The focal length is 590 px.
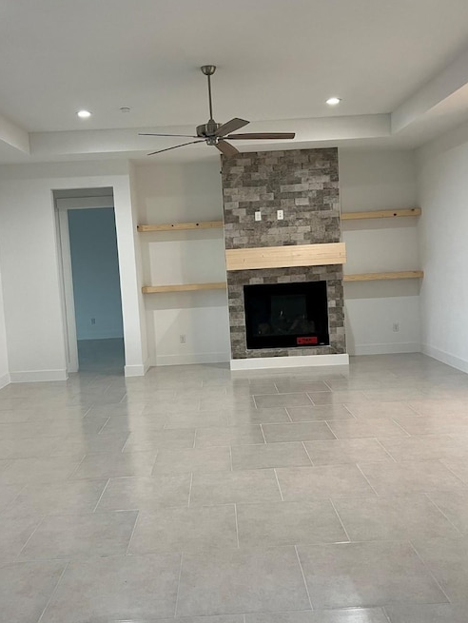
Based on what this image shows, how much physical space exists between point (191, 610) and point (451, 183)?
225 inches

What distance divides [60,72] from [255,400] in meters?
3.43

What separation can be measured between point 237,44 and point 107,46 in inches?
36.9

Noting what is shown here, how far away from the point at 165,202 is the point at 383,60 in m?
3.90

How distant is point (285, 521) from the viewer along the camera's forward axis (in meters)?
3.16

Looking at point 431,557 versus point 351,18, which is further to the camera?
point 351,18

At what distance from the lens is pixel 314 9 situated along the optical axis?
3678 mm

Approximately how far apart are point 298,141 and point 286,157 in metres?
0.51

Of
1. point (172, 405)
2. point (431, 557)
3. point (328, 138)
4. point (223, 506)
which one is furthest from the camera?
point (328, 138)

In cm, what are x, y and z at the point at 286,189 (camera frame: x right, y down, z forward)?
(67, -154, 744)

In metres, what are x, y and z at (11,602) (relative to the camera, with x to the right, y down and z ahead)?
(-0.94, 1.23, 2.52)

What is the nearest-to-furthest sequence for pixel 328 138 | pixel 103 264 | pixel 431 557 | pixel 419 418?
pixel 431 557 < pixel 419 418 < pixel 328 138 < pixel 103 264

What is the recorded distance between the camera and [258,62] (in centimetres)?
466

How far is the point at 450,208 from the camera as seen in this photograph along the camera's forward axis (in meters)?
6.79

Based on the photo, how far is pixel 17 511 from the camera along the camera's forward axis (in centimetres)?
346

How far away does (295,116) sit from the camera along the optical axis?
21.9ft

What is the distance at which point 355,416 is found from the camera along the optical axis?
5.10 meters

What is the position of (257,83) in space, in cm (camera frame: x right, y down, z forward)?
(21, -206, 525)

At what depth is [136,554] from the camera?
2.89 m

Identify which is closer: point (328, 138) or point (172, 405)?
point (172, 405)

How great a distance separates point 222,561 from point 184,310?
218 inches

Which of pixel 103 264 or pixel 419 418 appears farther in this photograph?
pixel 103 264

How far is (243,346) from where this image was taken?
7.57 metres
